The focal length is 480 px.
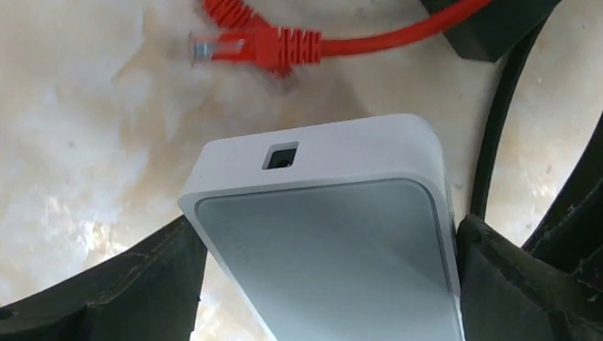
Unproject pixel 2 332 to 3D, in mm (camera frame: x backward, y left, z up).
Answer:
(-61, 37, -20)

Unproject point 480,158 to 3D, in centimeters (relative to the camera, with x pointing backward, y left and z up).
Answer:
(-20.8, -7.9, 0.5)

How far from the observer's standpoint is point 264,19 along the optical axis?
17.4 cm

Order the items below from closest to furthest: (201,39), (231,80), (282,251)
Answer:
(282,251)
(201,39)
(231,80)

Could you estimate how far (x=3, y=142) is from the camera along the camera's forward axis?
0.558ft

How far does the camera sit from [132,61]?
17.0cm

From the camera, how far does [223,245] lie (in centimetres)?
13.2

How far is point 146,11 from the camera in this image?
166mm

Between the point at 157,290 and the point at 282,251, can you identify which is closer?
the point at 157,290

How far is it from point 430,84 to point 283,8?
6.7 cm

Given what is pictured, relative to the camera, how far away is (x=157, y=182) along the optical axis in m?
0.185

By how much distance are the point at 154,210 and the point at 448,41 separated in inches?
5.25

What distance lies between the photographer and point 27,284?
18.7cm

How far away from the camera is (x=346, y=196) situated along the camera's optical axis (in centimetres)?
11.1

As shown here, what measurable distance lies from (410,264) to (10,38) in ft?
0.479

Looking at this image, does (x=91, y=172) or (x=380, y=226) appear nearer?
(x=380, y=226)

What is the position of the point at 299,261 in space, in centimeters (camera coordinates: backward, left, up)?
(-13.2, 0.0, -2.5)

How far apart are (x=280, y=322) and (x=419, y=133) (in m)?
0.081

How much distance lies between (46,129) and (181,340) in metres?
0.095

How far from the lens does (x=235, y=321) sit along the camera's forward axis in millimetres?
209

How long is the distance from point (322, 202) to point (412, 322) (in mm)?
56

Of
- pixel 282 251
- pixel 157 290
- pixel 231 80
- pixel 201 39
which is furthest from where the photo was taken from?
pixel 231 80

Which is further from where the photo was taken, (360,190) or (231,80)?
(231,80)
